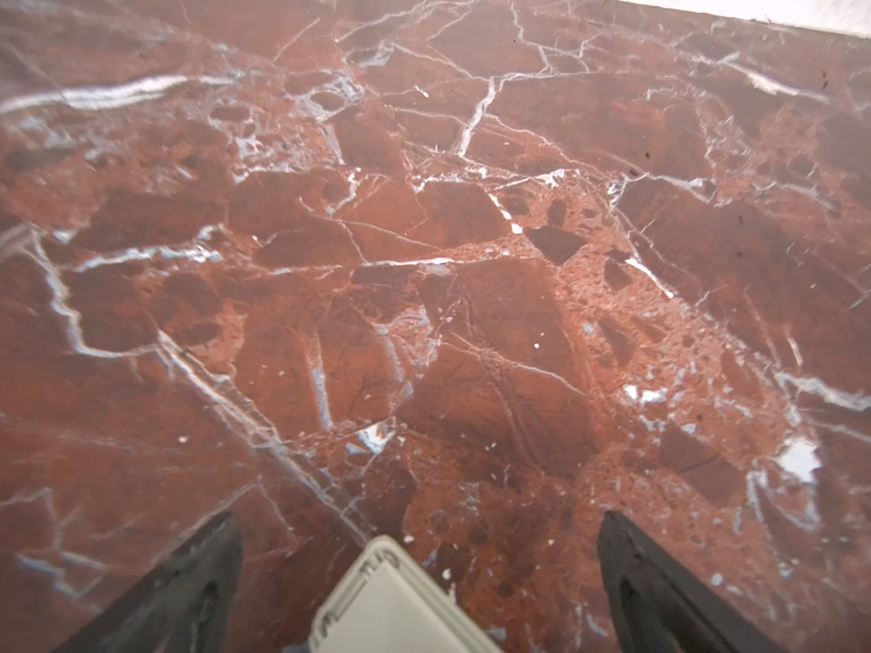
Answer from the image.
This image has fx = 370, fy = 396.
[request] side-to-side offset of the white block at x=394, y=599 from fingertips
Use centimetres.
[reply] Left: 0.5 centimeters.
